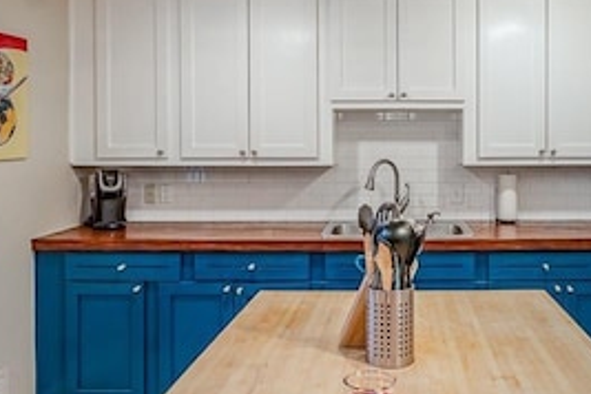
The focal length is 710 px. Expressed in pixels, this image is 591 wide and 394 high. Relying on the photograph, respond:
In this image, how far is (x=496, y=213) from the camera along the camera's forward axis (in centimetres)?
412

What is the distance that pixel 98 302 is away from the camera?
3820 mm

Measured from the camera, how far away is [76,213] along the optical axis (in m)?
4.34

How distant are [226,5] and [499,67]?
5.06 feet

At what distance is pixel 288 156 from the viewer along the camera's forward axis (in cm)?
401

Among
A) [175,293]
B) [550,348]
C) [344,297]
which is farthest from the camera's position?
[175,293]

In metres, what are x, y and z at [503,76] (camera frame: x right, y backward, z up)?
(1.15, -3.80, 0.67)

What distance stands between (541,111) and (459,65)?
52cm

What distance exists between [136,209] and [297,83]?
1270mm

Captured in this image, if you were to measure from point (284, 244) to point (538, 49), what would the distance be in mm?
1746

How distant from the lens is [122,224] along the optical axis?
4.22 metres

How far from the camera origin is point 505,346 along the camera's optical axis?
1.81 metres

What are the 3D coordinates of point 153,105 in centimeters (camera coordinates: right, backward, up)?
(-76, -409, 51)

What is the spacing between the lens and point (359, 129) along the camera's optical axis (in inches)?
167

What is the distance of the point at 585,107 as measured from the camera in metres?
3.76

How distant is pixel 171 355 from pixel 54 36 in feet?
5.89

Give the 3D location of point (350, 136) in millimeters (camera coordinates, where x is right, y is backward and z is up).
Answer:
(344, -4250, 367)

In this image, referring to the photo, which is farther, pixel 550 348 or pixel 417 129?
pixel 417 129

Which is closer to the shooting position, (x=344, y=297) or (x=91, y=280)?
(x=344, y=297)

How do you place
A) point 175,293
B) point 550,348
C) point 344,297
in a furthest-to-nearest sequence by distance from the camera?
point 175,293
point 344,297
point 550,348

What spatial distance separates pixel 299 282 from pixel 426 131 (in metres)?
1.23

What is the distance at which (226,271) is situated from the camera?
3.71 m
